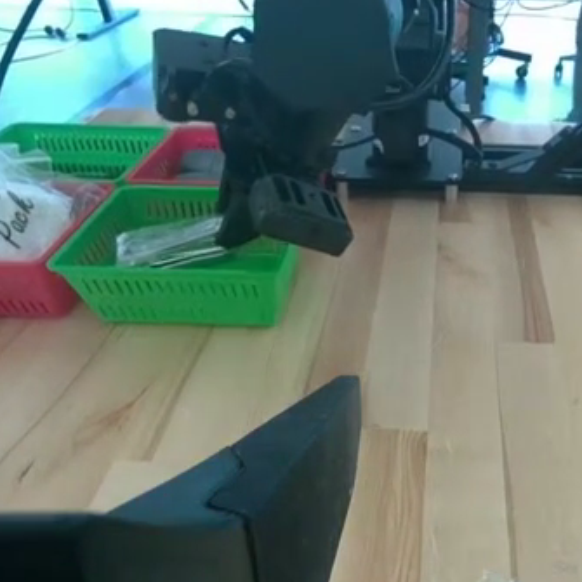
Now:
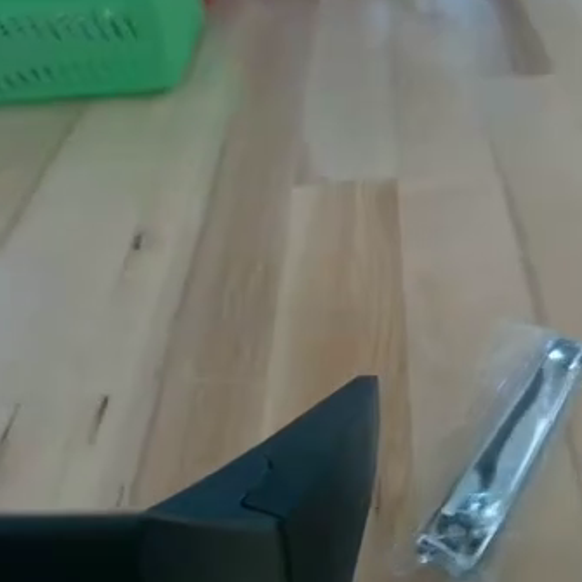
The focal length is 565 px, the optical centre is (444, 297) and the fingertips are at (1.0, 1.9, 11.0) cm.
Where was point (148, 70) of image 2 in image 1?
[261, 314]
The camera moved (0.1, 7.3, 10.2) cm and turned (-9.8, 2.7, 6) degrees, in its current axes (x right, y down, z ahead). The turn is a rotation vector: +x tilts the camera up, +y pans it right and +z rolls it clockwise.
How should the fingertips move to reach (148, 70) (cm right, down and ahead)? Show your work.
Same point in image 1: (261, 314)
Lens distortion: small
With the camera's turn undone = (261, 314) rotated by (9.8, -2.7, -6) degrees = (227, 238)
Disparity in y = 238 - 70 = 168 px
Pixels from centre = 238 - 297 = -59 px
Depth = (focal length * move down - pixels from centre * move ahead) / disparity = (565 * 7.3 - (-59) * 10.2) / 168 = (4124.5 - (-601.8)) / 168 = 4726.3 / 168 = 28.1 cm
Right of the camera ~ -14.9 cm
Down from the camera ~ -11.4 cm
Offset = (right, down, depth) - fingertips = (-14.9, -11.4, 28.1) - (1.0, 1.9, 11.0) = (-15.9, -13.3, 17.1) cm
Between the fingers? no
